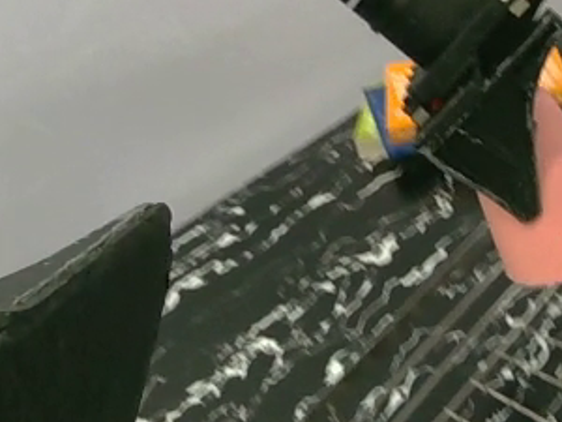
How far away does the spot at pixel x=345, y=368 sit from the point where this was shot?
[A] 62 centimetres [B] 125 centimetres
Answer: [A] 62 centimetres
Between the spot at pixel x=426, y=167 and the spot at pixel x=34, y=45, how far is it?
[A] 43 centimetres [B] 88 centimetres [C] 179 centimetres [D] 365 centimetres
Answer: [A] 43 centimetres
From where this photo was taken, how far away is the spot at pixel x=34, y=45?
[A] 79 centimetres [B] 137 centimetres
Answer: [A] 79 centimetres
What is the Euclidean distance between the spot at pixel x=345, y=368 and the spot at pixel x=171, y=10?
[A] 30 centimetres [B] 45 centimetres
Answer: [B] 45 centimetres
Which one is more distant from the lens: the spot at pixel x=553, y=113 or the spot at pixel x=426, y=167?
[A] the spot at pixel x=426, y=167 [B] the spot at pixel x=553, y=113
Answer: [A] the spot at pixel x=426, y=167
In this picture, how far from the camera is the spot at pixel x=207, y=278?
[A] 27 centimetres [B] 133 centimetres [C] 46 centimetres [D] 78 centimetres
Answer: [D] 78 centimetres
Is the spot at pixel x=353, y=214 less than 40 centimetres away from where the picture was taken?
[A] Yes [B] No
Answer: [B] No
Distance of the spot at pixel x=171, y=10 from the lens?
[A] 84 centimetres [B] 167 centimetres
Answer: [A] 84 centimetres
